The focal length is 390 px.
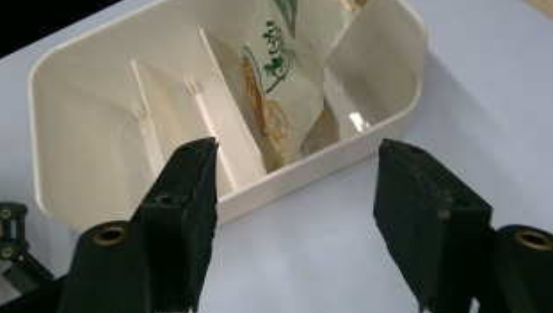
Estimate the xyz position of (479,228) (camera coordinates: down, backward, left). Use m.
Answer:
(0.013, -0.070, -0.036)

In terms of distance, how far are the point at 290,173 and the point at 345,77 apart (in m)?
0.120

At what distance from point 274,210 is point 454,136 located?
0.450 ft

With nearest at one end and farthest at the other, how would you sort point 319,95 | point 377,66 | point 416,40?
point 319,95, point 416,40, point 377,66

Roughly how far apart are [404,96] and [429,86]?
0.181 ft

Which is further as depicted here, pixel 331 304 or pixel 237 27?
pixel 237 27

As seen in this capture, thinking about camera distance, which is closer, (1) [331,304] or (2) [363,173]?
(1) [331,304]

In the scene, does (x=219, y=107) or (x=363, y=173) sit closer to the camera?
(x=363, y=173)

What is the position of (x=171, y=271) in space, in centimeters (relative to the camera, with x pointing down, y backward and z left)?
(2.2, -7.4, 2.0)

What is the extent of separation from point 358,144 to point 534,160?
11.9 cm

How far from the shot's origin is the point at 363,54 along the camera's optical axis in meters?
0.300

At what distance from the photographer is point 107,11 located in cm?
41.5

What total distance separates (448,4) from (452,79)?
0.269 feet

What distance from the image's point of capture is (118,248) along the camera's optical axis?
0.212 feet

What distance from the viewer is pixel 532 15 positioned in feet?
1.030

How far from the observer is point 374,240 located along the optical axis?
0.253 m

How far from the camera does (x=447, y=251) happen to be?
72mm

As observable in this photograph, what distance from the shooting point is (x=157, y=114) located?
0.880 feet

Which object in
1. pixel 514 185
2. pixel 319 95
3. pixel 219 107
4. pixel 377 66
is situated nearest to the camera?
pixel 319 95

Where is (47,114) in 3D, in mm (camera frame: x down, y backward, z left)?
(-27, -246, 151)

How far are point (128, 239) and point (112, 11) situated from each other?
16.49 inches

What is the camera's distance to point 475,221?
2.74 inches

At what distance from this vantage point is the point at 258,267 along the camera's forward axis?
25.9cm
